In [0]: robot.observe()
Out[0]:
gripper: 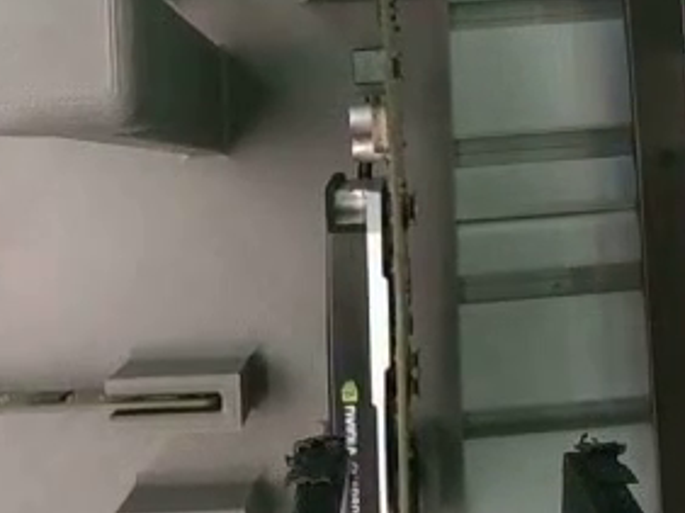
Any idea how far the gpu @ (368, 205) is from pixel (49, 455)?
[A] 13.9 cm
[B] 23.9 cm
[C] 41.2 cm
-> A
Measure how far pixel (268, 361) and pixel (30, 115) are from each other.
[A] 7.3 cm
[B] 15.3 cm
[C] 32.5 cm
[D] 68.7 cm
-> B
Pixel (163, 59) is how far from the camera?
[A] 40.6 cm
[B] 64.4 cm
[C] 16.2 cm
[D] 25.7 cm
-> C
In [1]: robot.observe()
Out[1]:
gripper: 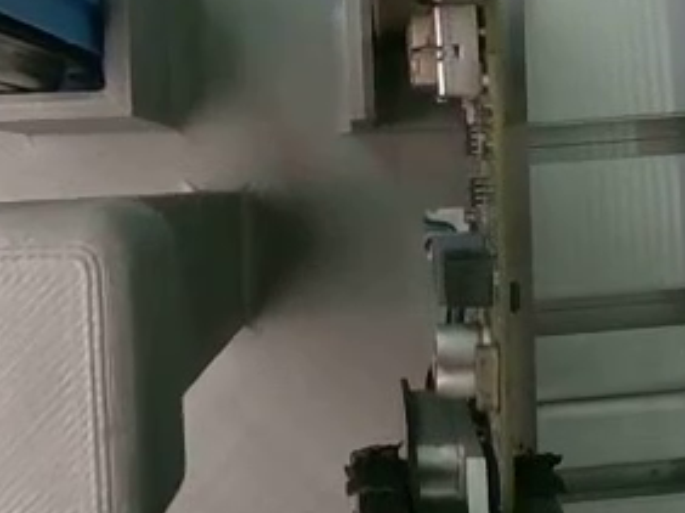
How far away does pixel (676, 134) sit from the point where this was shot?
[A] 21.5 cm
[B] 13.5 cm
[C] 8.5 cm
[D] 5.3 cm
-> A
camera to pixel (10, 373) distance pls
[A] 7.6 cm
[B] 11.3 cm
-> A
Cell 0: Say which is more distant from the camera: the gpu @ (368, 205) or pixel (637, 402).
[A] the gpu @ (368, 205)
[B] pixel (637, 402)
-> B
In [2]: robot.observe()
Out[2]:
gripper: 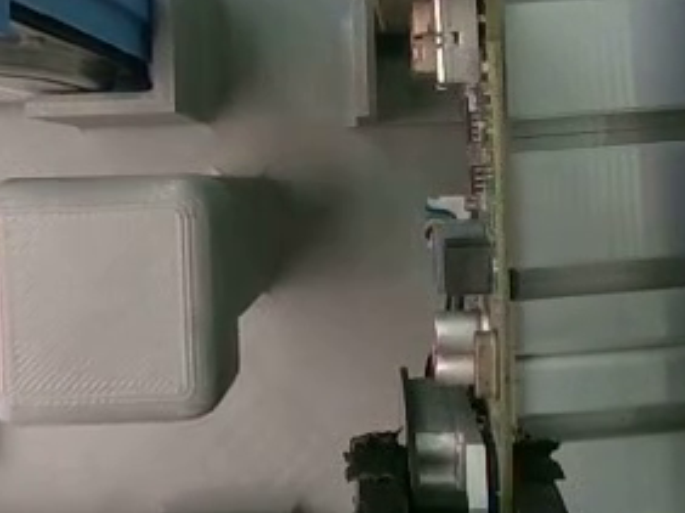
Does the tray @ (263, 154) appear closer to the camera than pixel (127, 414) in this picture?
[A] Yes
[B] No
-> B
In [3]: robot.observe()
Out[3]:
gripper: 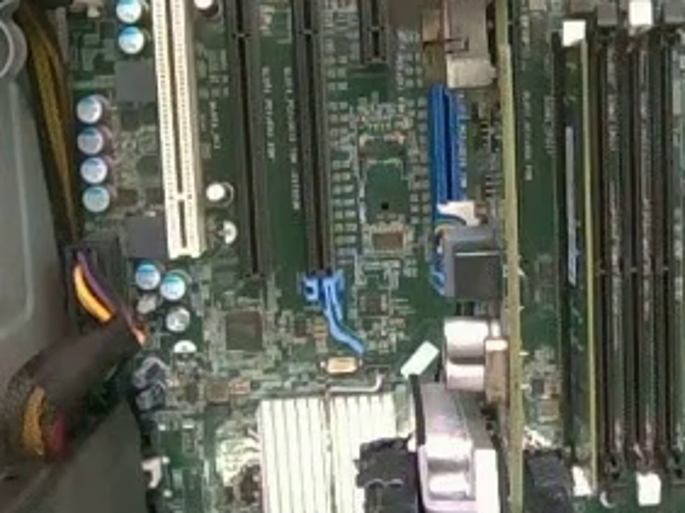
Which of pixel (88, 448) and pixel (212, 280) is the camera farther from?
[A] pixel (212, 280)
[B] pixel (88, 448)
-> A
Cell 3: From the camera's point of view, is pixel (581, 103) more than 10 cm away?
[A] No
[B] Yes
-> B
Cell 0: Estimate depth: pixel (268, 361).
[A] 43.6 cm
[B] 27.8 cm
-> B
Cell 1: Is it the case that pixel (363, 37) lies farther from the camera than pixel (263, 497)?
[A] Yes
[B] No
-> B
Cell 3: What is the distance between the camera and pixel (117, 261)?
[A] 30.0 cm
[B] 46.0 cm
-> A
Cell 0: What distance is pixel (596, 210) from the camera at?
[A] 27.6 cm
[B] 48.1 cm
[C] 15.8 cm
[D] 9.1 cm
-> A
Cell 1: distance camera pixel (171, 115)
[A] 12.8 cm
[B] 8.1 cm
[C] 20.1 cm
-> C
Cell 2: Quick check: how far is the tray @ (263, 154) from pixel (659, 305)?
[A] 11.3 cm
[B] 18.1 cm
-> A
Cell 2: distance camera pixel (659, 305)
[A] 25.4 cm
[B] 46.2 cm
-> A
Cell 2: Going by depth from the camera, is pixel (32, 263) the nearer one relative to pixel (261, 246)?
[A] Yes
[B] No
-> A
